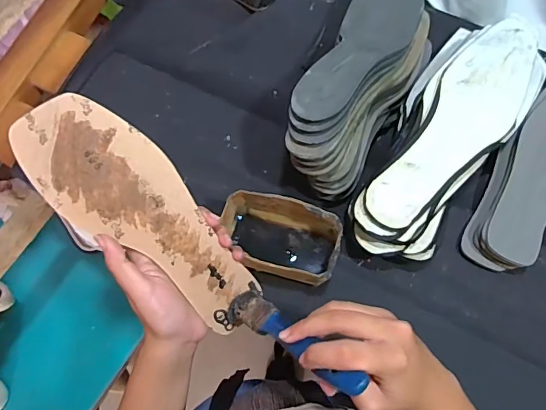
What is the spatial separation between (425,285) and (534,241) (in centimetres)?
12.6

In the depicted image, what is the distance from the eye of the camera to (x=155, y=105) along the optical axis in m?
0.571

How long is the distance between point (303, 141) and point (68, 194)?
8.38 inches

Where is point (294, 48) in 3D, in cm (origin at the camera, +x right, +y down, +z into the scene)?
(3.0, -21.0, 61.2)

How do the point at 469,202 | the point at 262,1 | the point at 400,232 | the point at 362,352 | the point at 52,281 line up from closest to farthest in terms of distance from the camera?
the point at 362,352, the point at 400,232, the point at 469,202, the point at 262,1, the point at 52,281

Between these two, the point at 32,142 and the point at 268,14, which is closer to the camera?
the point at 32,142

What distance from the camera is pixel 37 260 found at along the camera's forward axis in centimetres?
78.3

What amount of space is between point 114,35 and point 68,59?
7.4cm

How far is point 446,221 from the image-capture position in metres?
0.511

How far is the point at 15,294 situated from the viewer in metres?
0.771

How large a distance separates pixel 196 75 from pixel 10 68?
0.241 metres

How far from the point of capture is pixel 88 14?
64.5 centimetres

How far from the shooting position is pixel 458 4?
2.159 feet

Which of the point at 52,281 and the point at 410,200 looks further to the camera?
the point at 52,281

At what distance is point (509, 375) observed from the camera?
0.462 meters

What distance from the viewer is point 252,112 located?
1.915 feet

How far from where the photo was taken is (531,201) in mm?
504

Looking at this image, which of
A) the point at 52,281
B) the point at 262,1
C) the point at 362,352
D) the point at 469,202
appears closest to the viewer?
the point at 362,352

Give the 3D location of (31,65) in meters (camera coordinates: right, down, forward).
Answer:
(-0.319, -0.182, 0.604)

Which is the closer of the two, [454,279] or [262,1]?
[454,279]

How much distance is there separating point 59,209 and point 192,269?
0.367ft

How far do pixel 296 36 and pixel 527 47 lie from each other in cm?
28.1

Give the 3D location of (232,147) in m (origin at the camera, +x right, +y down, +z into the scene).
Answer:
(-0.050, -0.071, 0.558)
